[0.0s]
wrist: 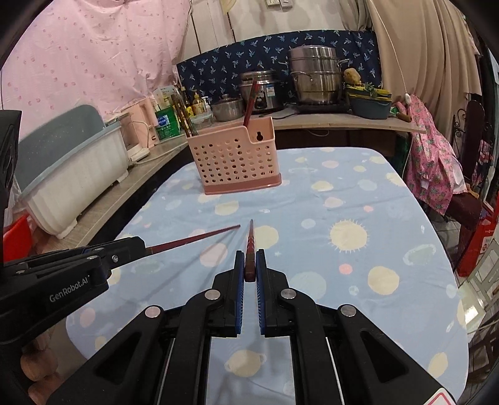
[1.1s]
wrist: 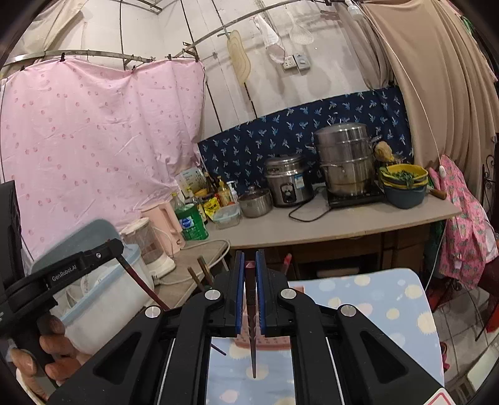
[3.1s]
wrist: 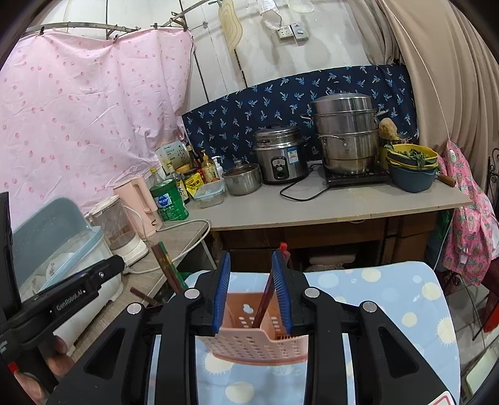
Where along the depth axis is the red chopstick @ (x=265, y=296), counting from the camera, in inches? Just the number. 8.9
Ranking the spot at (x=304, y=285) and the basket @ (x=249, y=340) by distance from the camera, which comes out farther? basket @ (x=249, y=340)
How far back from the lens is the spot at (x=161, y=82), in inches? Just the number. 33.6
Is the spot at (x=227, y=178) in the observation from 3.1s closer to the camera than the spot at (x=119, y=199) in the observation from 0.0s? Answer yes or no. no
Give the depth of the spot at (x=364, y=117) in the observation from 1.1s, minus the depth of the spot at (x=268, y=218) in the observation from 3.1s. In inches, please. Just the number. 9.8
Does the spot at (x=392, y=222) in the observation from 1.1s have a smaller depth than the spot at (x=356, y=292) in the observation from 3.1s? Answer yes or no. no
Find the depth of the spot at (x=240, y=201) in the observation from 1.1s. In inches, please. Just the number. 41.2
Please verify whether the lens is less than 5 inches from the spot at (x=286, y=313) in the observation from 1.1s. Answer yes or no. yes
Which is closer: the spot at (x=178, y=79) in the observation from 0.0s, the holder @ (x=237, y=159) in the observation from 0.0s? holder @ (x=237, y=159) in the observation from 0.0s
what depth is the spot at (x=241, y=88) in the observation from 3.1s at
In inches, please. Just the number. 41.4
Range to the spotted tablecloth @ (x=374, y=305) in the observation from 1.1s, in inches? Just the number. 14.1
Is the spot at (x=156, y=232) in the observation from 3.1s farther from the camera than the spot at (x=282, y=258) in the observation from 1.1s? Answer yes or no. no
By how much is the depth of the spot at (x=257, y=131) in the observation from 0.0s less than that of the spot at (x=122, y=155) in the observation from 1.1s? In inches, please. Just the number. 13.4
